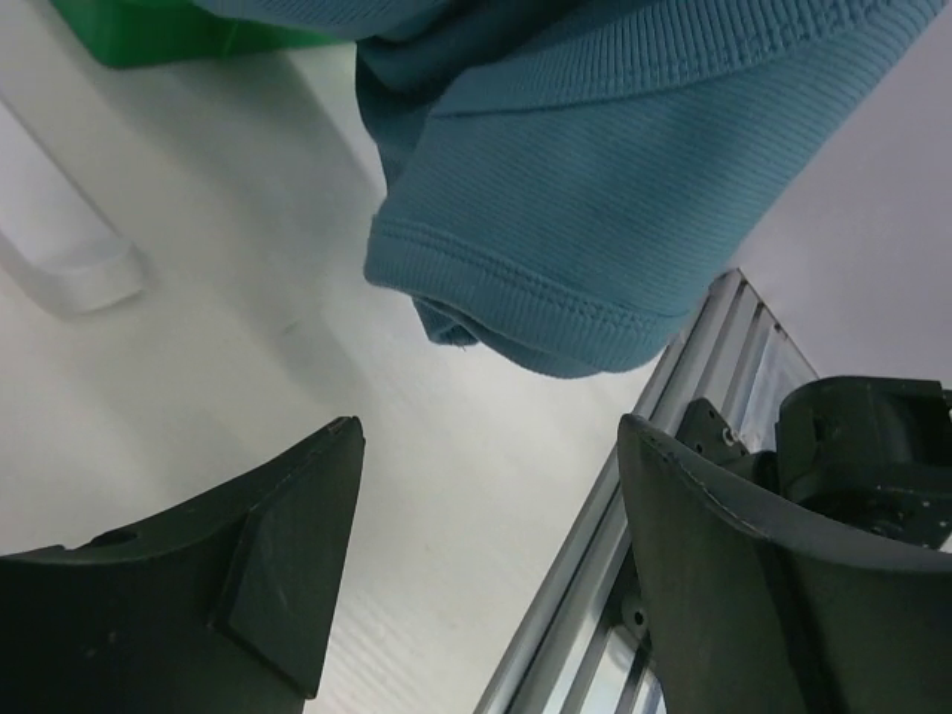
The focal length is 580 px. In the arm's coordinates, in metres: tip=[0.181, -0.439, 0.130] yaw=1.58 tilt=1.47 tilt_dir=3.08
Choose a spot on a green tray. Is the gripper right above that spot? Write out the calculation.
Green tray: at (127, 33)
Going straight down, the gripper lands at: (309, 533)
Offset right in the picture ≈ -0.124 m
Offset up in the picture ≈ 0.168 m
Picture right, in the arm's axes = (cos(yaw), sin(yaw)) = (cos(1.58), sin(1.58)) = (-0.009, 1.000)
Picture up, in the arm's axes = (-sin(yaw), cos(yaw)) = (-1.000, -0.009)
Move = offset right × picture right + offset up × picture up = -0.124 × (-0.009, 1.000) + 0.168 × (-1.000, -0.009) = (-0.167, -0.126) m
New position = tip + move = (0.181, -0.439) + (-0.167, -0.126) = (0.014, -0.565) m
Length of the move = √((-0.167)² + (-0.126)²) = 0.209 m
Lined up (within 0.02 m)? 0.209 ≥ 0.02, so no
